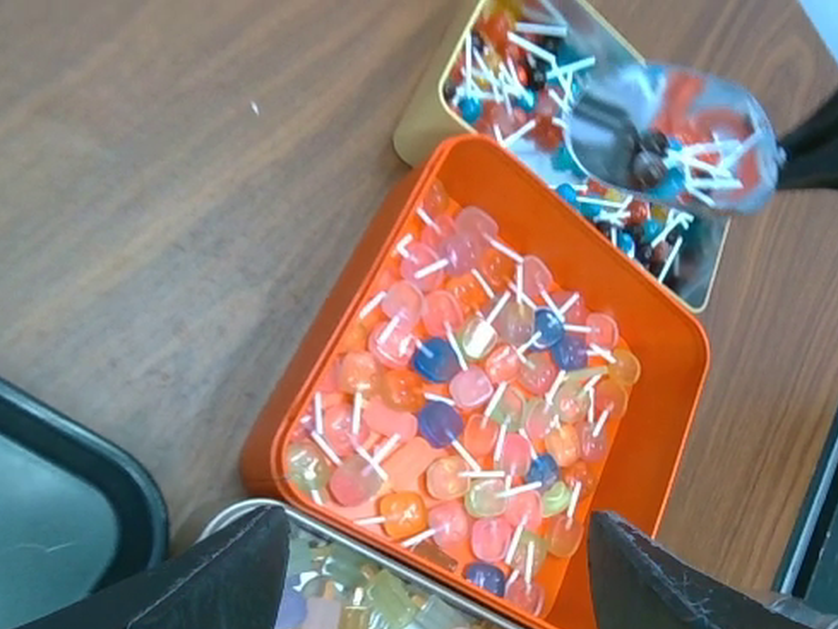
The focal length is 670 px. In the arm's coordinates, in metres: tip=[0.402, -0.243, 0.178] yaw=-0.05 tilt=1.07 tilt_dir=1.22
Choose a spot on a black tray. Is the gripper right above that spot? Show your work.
Black tray: at (38, 515)
Going straight down, the gripper lands at: (305, 520)
Error right in the image ≈ -0.086 m
Error up in the image ≈ 0.002 m
Image right, in the arm's axes = (cos(yaw), sin(yaw)) = (cos(-0.05), sin(-0.05)) = (0.999, -0.050)
Image up, in the arm's axes = (-sin(yaw), cos(yaw)) = (0.050, 0.999)
Move = error right × image right + error up × image up = -0.086 × (0.999, -0.050) + 0.002 × (0.050, 0.999) = (-0.086, 0.006) m
Target = tip + move = (0.402, -0.243) + (-0.086, 0.006) = (0.316, -0.237) m
Distance to move = √((-0.086)² + 0.006²) = 0.086 m
Lined up (within 0.02 m)? 0.086 ≥ 0.02, so no
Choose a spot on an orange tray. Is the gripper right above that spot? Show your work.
Orange tray: at (480, 175)
Going straight down, the gripper lands at: (305, 520)
Error right in the image ≈ 0.085 m
Error up in the image ≈ 0.165 m
Image right, in the arm's axes = (cos(yaw), sin(yaw)) = (cos(-0.05), sin(-0.05)) = (0.999, -0.050)
Image up, in the arm's axes = (-sin(yaw), cos(yaw)) = (0.050, 0.999)
Move = error right × image right + error up × image up = 0.085 × (0.999, -0.050) + 0.165 × (0.050, 0.999) = (0.093, 0.161) m
Target = tip + move = (0.402, -0.243) + (0.093, 0.161) = (0.495, -0.082) m
Distance to move = √(0.093² + 0.161²) = 0.186 m
Lined up (within 0.02 m)? 0.186 ≥ 0.02, so no
